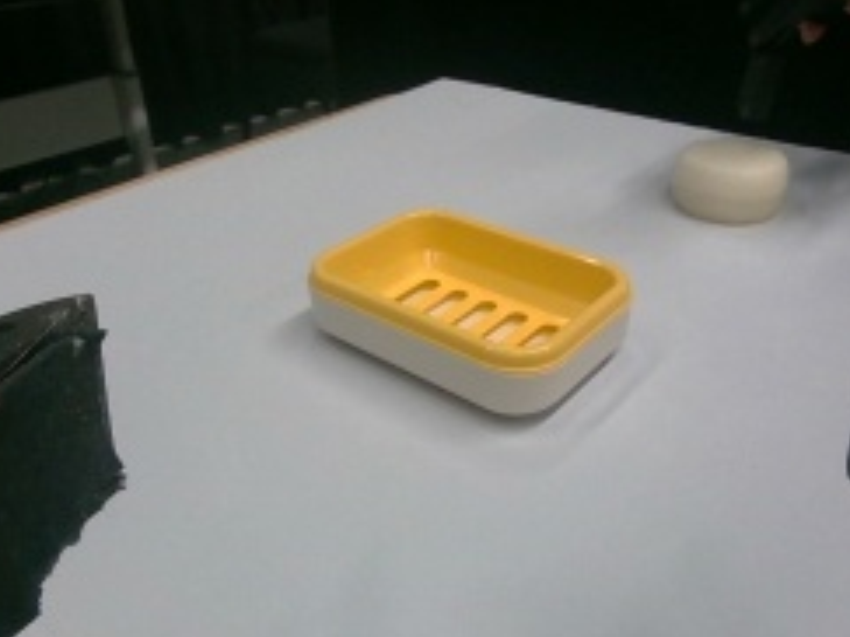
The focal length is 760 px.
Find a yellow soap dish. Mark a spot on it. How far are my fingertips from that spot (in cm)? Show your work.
Where the fingertips would meet: at (474, 351), depth ≈ 11.4 cm
Yellow soap dish: at (470, 306), depth ≈ 36.6 cm
Ahead = object depth − fingertip depth = 36.6 − 11.4 = 25.2 cm
Right of the fingertips ≈ 2.0 cm
Down from the fingertips ≈ -0.5 cm
Distance = √(ahead² + right² + down²) = √(25.2² + 2.0² + (-0.5)²) = 25.3 cm
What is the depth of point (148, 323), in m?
0.38
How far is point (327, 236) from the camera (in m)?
0.46
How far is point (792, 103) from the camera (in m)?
0.62
